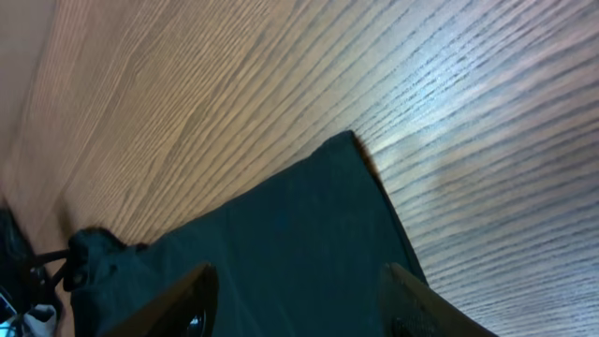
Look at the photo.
How far away from the fingertips is the dark fabric at [298, 242]?
Answer: About 0.154 metres.
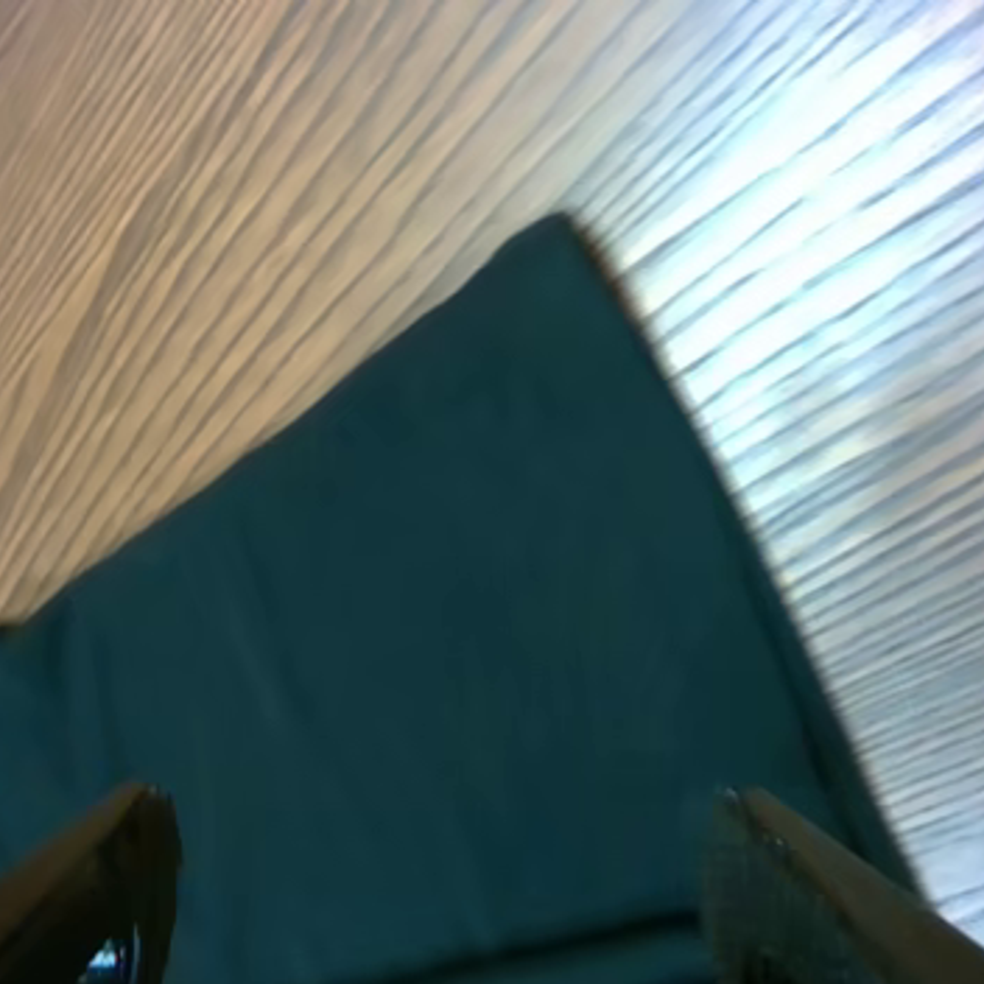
How far away from the fingertips is the dark fabric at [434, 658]?
Answer: About 0.185 metres.
